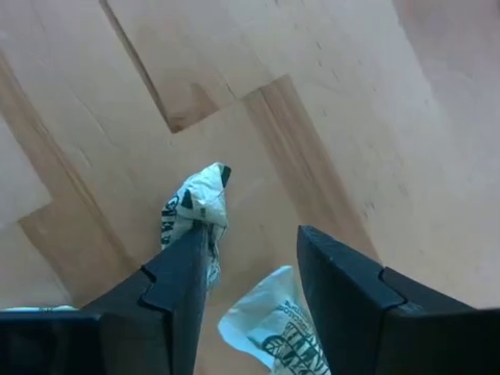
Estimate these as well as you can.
Aligning the TCP with the sachet requires a shift to the left.
